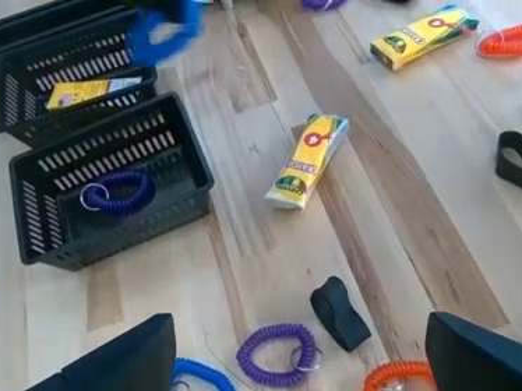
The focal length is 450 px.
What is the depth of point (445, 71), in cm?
42.4
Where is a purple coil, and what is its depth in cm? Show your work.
Location: (278, 379)
Endpoints: (236, 356), (314, 356)
Apparent size = 314 − 236 = 78 px
True size ≈ 5.6 cm
Depth = focal length × true size / apparent size = 450 × 5.6 / 78 = 32.3 cm
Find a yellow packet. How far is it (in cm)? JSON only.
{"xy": [324, 131], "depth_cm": 38.4}
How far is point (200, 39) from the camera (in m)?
0.501
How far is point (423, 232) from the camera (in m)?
0.354
